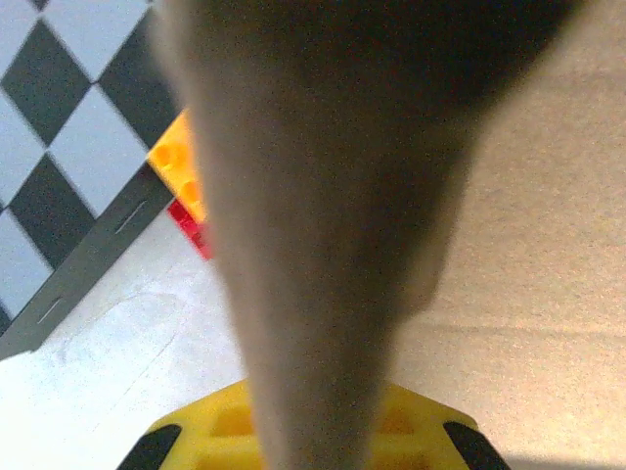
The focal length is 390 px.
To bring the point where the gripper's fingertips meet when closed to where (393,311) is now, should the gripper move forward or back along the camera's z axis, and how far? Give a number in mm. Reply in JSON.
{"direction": "forward", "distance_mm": 69}

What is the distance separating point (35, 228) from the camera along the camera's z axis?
0.583 feet

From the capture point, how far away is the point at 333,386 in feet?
0.249

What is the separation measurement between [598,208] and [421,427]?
12.8cm

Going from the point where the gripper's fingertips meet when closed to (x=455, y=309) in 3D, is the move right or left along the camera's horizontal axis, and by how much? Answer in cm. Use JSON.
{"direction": "right", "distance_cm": 6.2}

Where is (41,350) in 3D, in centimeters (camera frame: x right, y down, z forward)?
(-17.2, 7.4, 24.6)

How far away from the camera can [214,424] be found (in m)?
0.064

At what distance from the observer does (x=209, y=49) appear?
0.454ft

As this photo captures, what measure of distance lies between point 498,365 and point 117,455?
0.228 meters

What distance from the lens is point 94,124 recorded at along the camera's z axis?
0.160 m

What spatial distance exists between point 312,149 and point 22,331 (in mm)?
190

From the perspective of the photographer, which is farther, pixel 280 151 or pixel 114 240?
pixel 114 240

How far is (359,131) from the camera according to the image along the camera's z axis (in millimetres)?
141

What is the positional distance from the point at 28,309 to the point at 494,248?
221 millimetres

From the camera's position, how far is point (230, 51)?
13.7 cm

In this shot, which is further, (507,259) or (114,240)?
(114,240)

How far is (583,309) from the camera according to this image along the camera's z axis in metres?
0.148

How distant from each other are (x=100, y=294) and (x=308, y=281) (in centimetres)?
14.8

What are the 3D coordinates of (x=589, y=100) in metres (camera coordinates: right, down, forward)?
(0.103, -0.050, 0.139)

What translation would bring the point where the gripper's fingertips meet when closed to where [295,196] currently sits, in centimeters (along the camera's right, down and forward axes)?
(-0.5, -5.0, 4.9)

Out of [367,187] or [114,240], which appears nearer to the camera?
[367,187]

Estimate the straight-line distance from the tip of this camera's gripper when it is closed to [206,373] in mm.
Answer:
133

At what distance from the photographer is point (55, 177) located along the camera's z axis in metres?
0.170

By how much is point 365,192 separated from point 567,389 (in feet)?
0.375

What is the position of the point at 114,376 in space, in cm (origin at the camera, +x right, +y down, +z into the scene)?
(-11.6, 8.4, 22.9)
